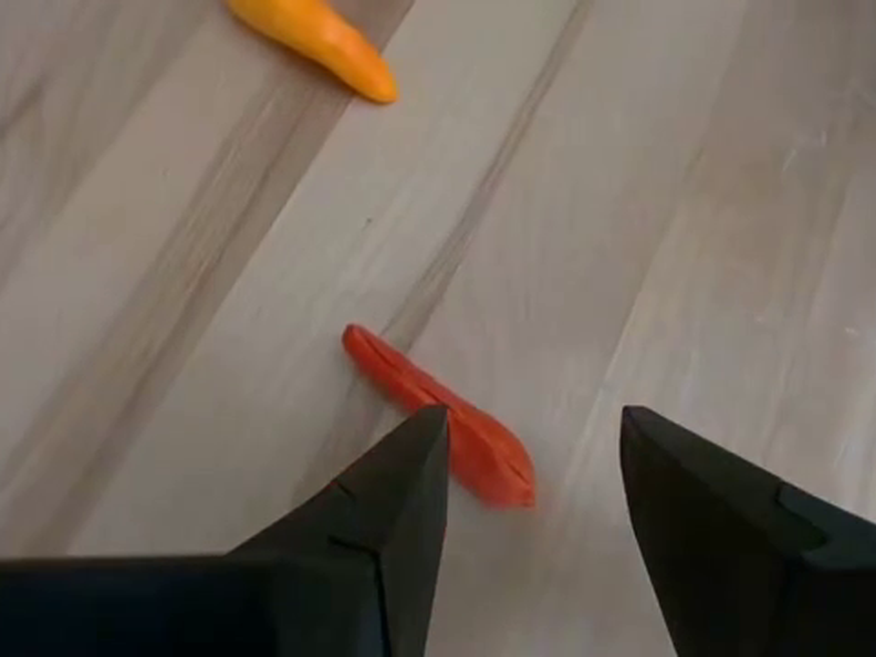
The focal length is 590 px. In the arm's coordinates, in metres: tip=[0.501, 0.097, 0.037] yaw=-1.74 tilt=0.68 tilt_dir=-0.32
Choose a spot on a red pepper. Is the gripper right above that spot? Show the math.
Red pepper: pixel (488, 455)
Where the gripper would land: (512, 448)
Error right in the image ≈ -0.006 m
Error up in the image ≈ -0.001 m
Image right, in the arm's axes = (cos(yaw), sin(yaw)) = (cos(-1.74), sin(-1.74)) = (-0.168, -0.986)
Image up, in the arm's axes = (-sin(yaw), cos(yaw)) = (0.986, -0.168)
Move = error right × image right + error up × image up = -0.006 × (-0.168, -0.986) + (-0.001) × (0.986, -0.168) = (0.000, 0.006) m
Target = tip + move = (0.501, 0.097) + (0.000, 0.006) = (0.501, 0.103) m
Distance to move = √(0.000² + 0.006²) = 0.006 m
Lined up (within 0.02 m)? 0.006 < 0.02, so yes
